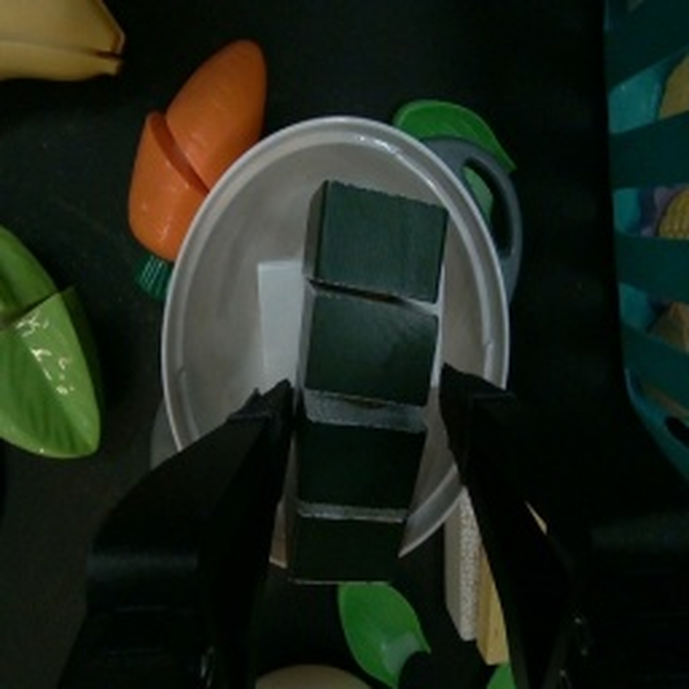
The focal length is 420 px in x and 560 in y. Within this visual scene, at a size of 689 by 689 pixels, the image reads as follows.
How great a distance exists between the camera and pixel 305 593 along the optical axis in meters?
0.22

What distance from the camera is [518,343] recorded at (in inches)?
8.44

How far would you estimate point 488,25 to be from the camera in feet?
0.64

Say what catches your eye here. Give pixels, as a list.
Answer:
- white bowl (232,230)
- dark green sushi roll (364,353)

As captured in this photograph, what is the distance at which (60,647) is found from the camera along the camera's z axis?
19.9 centimetres

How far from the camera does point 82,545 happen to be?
0.638ft

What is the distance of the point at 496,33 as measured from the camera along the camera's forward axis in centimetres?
19.6
